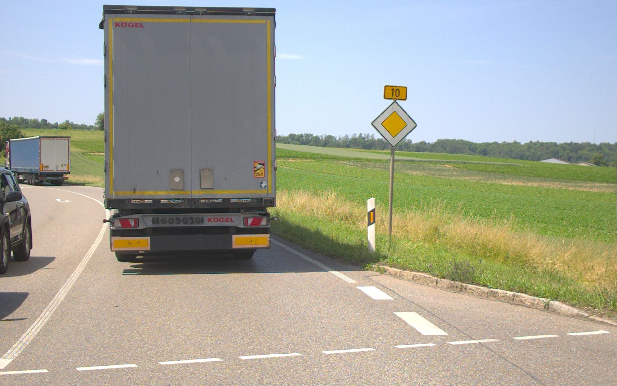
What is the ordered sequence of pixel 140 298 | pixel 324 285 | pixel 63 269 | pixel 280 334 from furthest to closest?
pixel 63 269
pixel 324 285
pixel 140 298
pixel 280 334

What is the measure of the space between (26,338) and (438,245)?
11.9 meters

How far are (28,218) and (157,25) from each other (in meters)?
4.56

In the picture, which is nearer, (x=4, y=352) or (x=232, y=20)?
(x=4, y=352)

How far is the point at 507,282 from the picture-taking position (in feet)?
45.6

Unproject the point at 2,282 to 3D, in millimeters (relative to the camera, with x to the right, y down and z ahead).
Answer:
(-3742, 1146, 13540)

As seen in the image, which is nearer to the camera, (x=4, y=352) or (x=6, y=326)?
(x=4, y=352)

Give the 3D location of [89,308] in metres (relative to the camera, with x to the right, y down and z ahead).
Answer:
(-2.48, 1.35, 12.57)

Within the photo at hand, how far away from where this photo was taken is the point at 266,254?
725 inches

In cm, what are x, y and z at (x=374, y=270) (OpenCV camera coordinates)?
(104, 123, 1689)

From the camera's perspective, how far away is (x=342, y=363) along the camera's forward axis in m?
9.07

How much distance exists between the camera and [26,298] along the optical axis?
534 inches

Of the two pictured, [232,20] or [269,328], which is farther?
[232,20]

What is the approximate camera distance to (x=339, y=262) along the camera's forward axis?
61.6 ft

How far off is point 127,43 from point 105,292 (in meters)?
3.68

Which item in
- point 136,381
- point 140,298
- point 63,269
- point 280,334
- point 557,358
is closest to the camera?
point 136,381

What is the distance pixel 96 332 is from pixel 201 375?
8.31 feet

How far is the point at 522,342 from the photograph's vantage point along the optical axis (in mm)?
10219

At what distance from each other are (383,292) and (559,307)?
2882 mm

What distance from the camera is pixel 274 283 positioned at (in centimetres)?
1550

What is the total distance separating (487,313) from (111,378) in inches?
203

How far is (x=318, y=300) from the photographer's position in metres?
13.4

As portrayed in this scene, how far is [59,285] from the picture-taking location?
15157 mm
